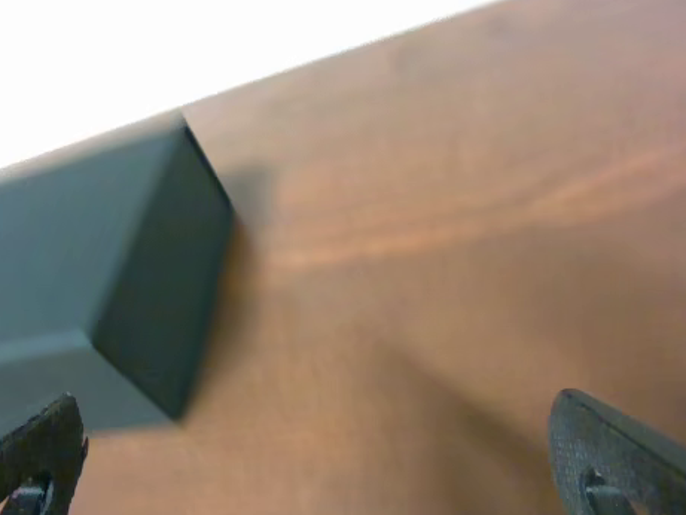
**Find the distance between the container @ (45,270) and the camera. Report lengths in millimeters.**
228 millimeters

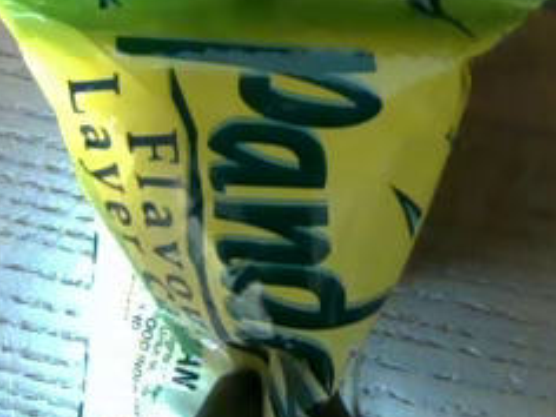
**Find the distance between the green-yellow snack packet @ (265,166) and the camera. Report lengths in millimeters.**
76 millimeters

